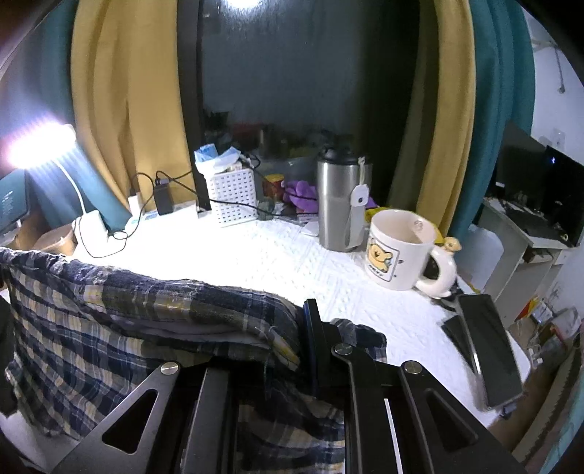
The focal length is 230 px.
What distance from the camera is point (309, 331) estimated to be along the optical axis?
8.7cm

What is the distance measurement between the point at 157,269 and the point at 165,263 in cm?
1.9

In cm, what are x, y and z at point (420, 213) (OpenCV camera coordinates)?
(38.5, -10.7, 57.8)

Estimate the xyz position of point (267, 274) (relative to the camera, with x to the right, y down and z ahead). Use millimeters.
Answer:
(-34, 37, 341)

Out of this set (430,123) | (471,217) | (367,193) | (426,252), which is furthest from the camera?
(471,217)

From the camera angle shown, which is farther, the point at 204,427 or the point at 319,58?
the point at 319,58

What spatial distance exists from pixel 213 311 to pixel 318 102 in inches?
22.46

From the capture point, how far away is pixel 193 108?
0.381 metres

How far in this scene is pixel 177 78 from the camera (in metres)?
0.309

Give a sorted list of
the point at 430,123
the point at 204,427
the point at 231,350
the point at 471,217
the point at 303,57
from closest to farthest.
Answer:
the point at 204,427 < the point at 231,350 < the point at 303,57 < the point at 430,123 < the point at 471,217

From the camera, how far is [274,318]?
0.266 ft

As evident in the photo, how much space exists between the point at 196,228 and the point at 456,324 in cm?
50.7

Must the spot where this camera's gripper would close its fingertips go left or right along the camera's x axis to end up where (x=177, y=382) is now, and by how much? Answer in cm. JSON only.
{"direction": "left", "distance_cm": 3.8}

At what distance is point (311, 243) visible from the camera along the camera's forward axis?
39.9 cm

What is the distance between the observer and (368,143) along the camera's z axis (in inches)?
22.14

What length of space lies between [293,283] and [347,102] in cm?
49.1

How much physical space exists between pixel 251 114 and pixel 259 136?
0.194 feet

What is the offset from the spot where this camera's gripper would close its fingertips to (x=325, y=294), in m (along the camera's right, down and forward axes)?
(0.048, 0.024, 0.172)

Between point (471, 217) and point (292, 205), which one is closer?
point (292, 205)

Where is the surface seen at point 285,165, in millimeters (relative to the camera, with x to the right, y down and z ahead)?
(-11, -209, 528)

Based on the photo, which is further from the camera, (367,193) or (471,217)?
(471,217)

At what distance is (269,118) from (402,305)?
48.2cm

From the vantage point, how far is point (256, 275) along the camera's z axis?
33.8 centimetres

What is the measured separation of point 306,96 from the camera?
1.506 feet

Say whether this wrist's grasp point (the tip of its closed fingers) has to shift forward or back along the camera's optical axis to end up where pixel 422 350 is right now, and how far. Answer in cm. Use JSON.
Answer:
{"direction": "forward", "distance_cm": 8.4}

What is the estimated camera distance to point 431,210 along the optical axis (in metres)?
0.536

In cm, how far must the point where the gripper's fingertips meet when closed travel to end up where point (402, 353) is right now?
17.4
